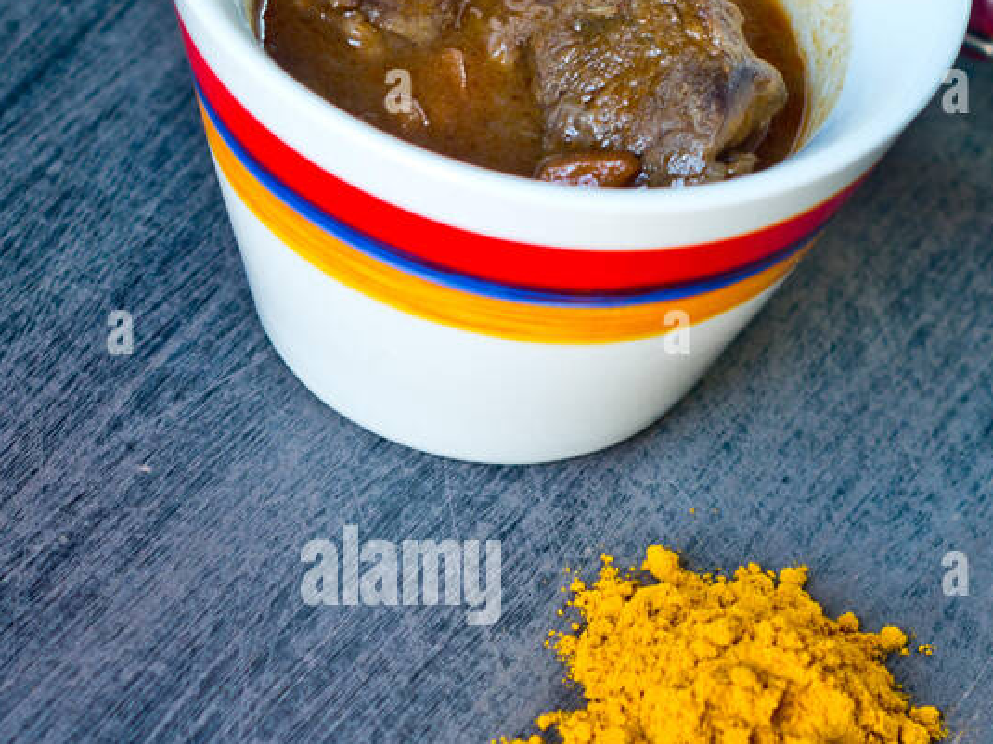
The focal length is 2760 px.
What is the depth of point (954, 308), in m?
0.363
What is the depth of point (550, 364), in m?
0.318
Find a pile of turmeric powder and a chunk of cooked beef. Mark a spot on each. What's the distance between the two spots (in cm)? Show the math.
Pile of turmeric powder: pixel (715, 731), depth ≈ 31.8 cm
Chunk of cooked beef: pixel (652, 69), depth ≈ 31.1 cm
Difference across the image ≈ 7.5 cm
Depth difference = 31.8 - 31.1 = 0.7 cm
Total distance = √(difference across the image² + depth difference²) = √(7.5² + 0.7²) = 7.5 cm
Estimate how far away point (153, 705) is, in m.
0.324
